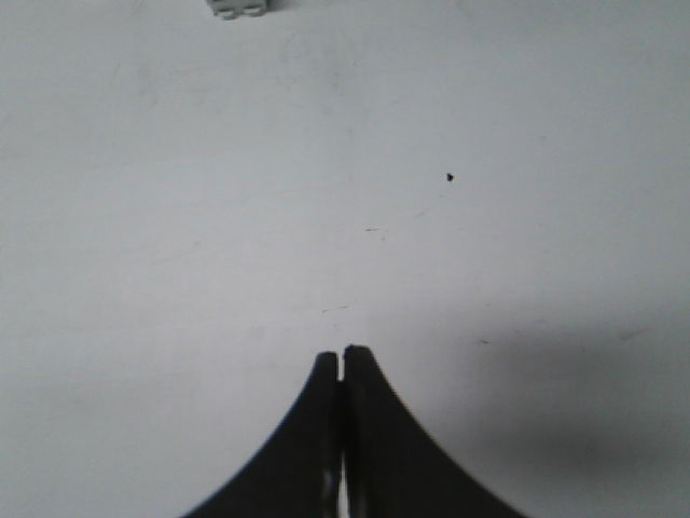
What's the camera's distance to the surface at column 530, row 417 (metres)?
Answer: Approximately 0.30 m.
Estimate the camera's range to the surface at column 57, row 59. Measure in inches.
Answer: Approximately 14 in.
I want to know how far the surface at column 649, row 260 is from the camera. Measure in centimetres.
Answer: Approximately 31 cm.
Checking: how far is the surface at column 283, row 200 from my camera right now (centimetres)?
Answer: Approximately 33 cm.
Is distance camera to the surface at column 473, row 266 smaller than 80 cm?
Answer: Yep.
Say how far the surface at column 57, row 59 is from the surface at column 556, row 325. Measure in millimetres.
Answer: Approximately 358 mm.
